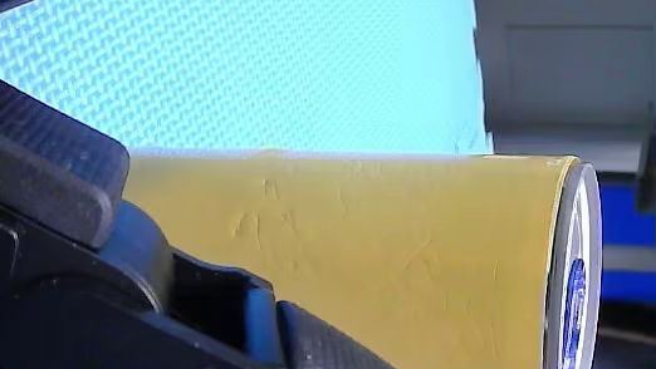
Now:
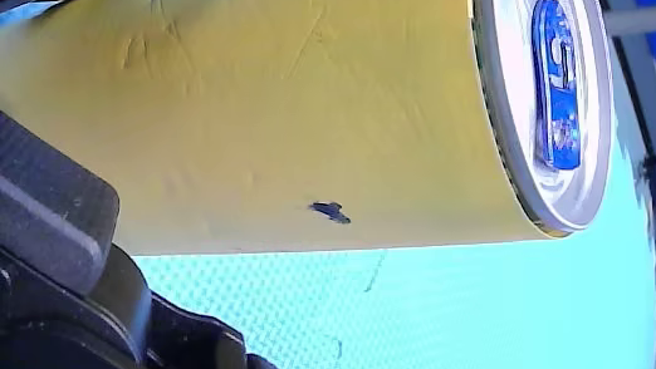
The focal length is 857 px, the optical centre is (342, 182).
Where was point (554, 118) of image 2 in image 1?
[568, 350]
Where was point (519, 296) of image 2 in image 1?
out of view
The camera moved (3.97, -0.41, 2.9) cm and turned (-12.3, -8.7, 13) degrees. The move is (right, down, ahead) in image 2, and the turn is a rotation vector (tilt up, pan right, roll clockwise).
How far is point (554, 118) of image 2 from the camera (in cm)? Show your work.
Same point in image 1: (568, 350)
Lens distortion: too large to triangulate
Depth ≈ 12.8 cm
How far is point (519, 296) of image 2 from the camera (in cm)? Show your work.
Same point in image 1: out of view, so can't triangulate
Depth ≈ 49.1 cm
